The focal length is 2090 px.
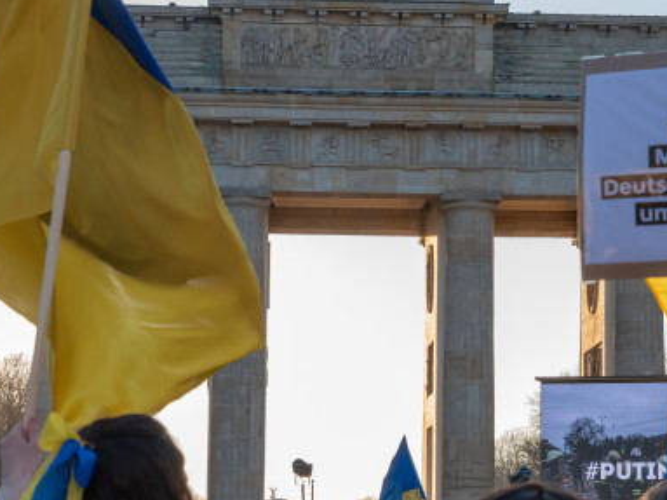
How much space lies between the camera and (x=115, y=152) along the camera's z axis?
737cm

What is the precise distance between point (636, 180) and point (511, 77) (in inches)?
1893

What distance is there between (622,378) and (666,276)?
3321 centimetres

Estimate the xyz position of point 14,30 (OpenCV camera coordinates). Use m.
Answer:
(-1.09, -0.76, 7.23)

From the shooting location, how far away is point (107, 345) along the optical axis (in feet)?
22.1

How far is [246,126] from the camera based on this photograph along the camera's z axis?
53.5 meters

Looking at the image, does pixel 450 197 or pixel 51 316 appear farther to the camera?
pixel 450 197

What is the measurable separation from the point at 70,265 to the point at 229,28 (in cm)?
4736

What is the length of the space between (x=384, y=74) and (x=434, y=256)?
5.33 metres

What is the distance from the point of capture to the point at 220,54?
5411cm

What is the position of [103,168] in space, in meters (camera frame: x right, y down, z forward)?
(-0.80, -0.29, 7.32)

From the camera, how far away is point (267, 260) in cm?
5410

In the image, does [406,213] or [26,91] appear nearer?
[26,91]

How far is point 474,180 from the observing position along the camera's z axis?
174ft

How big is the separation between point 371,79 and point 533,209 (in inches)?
238

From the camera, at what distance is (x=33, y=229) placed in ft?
23.3

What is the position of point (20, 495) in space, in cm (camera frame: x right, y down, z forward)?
(-82, 65, 560)

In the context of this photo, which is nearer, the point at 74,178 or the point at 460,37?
the point at 74,178

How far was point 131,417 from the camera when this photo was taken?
17.1 ft

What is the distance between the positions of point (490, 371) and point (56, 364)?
45.6 metres

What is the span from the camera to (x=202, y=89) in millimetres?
53208
